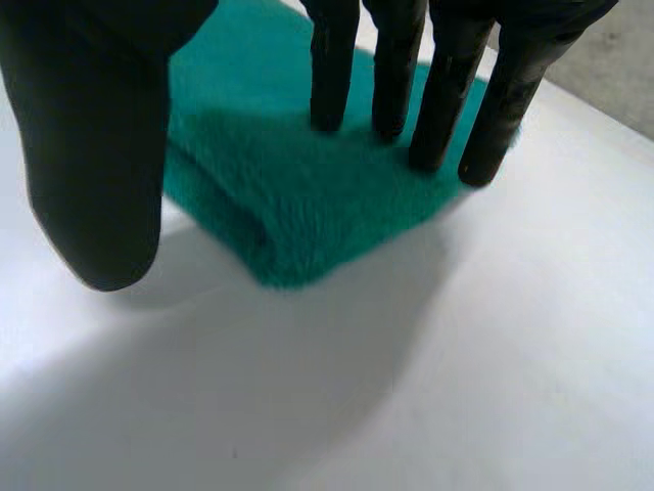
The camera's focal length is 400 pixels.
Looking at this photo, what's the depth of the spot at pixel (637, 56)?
50.4 cm
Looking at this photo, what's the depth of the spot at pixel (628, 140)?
47.6 cm
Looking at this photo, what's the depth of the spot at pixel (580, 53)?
53.5 cm
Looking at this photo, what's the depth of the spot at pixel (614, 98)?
53.2 cm
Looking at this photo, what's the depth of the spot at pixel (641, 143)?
48.1 cm
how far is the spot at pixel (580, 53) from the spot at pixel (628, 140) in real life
14.6 cm
